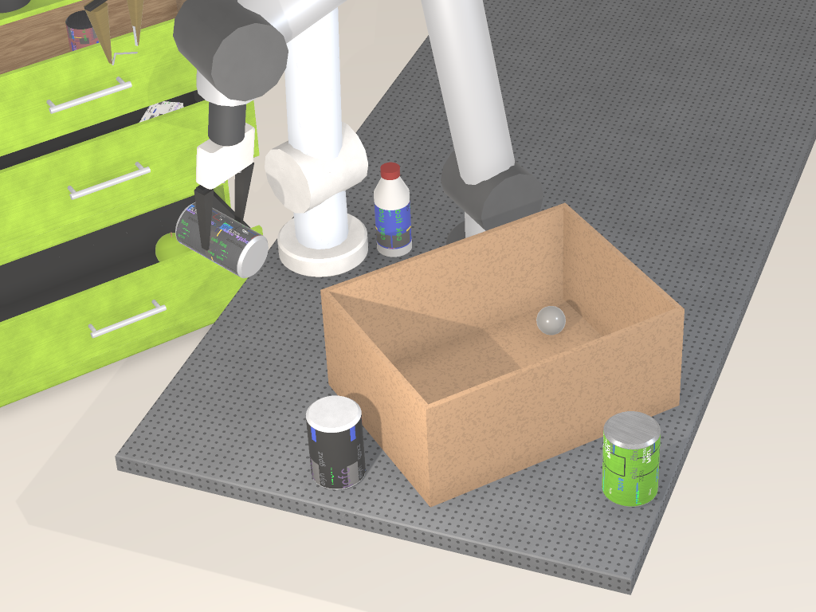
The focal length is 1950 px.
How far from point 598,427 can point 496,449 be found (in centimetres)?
16.6

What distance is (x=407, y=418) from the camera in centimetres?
255.9

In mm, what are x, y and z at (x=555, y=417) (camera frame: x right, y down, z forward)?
(199, 150, 2621)

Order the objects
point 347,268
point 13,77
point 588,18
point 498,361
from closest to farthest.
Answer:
point 498,361 < point 347,268 < point 13,77 < point 588,18

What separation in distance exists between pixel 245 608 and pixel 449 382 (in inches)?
32.89

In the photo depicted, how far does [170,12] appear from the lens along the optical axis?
3.732m

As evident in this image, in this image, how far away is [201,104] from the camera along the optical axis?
3531 mm

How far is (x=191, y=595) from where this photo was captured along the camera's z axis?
11.338 ft

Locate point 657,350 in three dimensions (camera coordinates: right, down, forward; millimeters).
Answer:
(338, 60, 2649)

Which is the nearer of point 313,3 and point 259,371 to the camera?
point 313,3

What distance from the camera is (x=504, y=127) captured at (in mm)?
2857

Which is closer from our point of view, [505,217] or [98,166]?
[505,217]

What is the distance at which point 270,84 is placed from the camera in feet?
8.298

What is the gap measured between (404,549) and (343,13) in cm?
200.2

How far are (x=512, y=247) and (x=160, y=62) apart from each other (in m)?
0.941

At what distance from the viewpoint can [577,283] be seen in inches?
113.29

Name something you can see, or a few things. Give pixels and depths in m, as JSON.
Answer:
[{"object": "bottle", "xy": [392, 213], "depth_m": 2.995}]

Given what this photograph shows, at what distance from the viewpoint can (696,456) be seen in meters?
3.691
